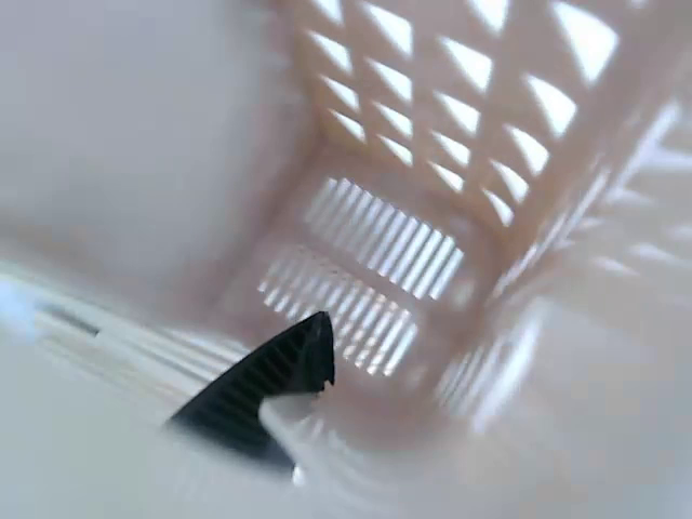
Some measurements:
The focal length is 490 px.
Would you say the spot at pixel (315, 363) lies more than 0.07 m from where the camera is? yes
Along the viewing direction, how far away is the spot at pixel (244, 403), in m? 0.10
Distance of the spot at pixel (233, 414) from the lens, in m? 0.10
